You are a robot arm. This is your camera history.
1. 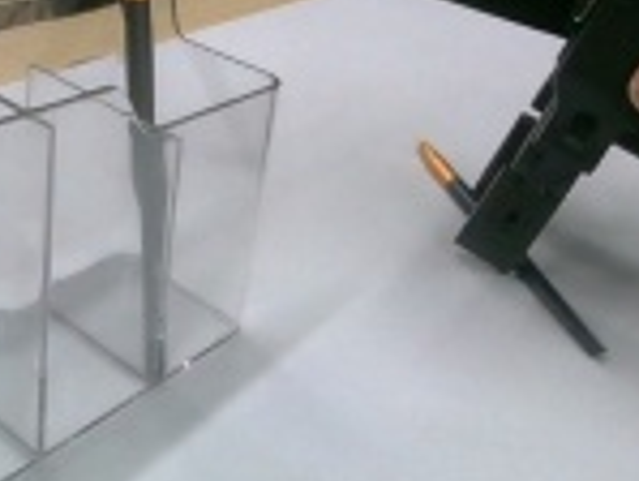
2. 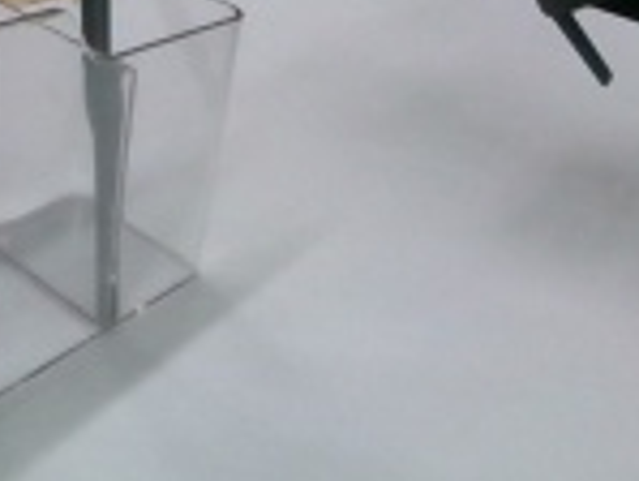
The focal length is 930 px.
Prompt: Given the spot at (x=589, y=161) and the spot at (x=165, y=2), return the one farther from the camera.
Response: the spot at (x=589, y=161)

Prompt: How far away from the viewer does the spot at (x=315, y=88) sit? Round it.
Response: approximately 41 cm

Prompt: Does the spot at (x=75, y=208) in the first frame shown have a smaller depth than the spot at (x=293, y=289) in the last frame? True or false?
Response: true

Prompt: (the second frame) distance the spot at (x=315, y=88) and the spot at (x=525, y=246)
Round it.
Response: approximately 13 cm

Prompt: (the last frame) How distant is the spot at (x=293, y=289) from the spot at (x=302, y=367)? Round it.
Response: approximately 3 cm

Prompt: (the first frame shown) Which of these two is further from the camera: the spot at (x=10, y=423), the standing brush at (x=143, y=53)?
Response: the standing brush at (x=143, y=53)

